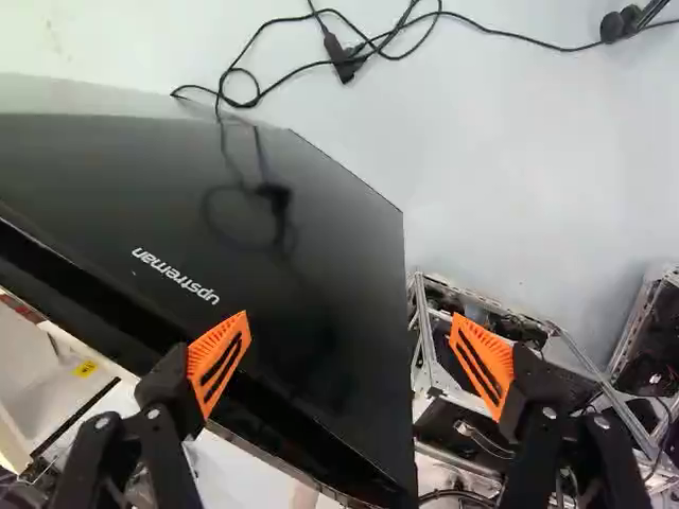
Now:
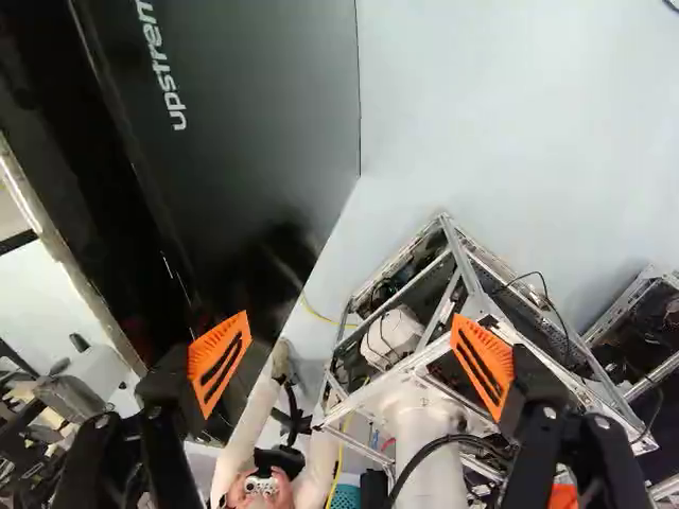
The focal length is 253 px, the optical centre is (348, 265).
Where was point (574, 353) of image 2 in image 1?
[584, 383]
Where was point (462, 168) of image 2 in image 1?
[424, 228]
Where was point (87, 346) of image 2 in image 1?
hidden
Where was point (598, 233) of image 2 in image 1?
[582, 249]
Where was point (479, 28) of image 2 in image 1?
[395, 126]
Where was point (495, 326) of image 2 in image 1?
[443, 395]
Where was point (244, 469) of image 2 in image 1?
out of view
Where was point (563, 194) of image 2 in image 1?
[528, 225]
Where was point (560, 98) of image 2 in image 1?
[486, 152]
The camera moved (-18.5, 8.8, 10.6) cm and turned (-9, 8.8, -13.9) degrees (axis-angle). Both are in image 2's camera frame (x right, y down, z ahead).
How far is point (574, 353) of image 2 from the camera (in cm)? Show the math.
Match in image 1: (584, 383)
Lens distortion: small
With the camera's turn undone = (584, 383) rotated by (9, -8.8, 13.9) degrees = (484, 368)
Parallax in x = 484 − 574 = -90 px
Pixels from centre = 484 − 348 = 136 px
Depth = (focal length × move right − pixels from centre × move ahead) ÷ parallax = (253 × (-18.5) − 136 × 10.6) ÷ (-90) = (-4680.5 − 1441.6) ÷ (-90) = -6122.1 ÷ (-90) = 68.0 cm
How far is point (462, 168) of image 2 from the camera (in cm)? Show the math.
Match in image 1: (424, 228)
Lens distortion: small
With the camera's turn undone = (424, 228) rotated by (9, -8.8, 13.9) degrees = (396, 203)
Parallax in x = 396 − 462 = -66 px
Pixels from centre = 396 − 348 = 48 px
Depth = (focal length × move right − pixels from centre × move ahead) ÷ parallax = (253 × (-18.5) − 48 × 10.6) ÷ (-66) = (-4680.5 − 508.8) ÷ (-66) = -5189.3 ÷ (-66) = 78.6 cm
